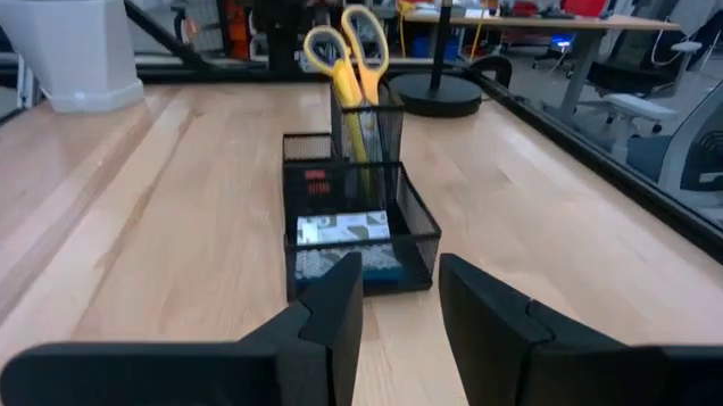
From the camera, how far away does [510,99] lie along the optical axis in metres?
0.601

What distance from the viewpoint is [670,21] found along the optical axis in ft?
8.376

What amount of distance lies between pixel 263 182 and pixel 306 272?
6.52 inches

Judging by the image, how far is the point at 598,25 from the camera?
89.02 inches

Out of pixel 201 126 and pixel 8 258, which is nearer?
pixel 8 258

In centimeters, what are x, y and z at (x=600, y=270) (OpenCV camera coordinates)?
(19.5, 5.5, 29.5)

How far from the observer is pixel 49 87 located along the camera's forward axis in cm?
49.6

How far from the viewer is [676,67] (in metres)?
2.481

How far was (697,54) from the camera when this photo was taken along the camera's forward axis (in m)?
2.455

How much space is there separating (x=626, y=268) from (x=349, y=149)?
0.251m

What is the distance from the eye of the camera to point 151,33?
1.943 feet

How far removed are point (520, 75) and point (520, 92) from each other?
0.622 m

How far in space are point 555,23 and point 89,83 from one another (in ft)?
8.214

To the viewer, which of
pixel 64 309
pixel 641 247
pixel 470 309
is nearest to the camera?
pixel 470 309

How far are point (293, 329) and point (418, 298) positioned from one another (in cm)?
21.5

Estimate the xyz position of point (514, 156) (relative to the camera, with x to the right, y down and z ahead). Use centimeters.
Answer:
(19.4, -5.9, 46.3)

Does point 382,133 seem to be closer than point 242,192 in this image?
Yes

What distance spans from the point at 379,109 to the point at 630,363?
274mm

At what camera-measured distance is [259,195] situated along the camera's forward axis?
0.367 metres

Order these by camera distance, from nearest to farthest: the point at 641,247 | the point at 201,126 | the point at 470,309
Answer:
the point at 470,309 → the point at 641,247 → the point at 201,126

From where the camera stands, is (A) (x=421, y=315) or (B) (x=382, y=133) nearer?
(A) (x=421, y=315)

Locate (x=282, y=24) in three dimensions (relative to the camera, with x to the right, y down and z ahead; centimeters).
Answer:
(-13.5, -30.4, 62.2)

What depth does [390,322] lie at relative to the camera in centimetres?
24.6
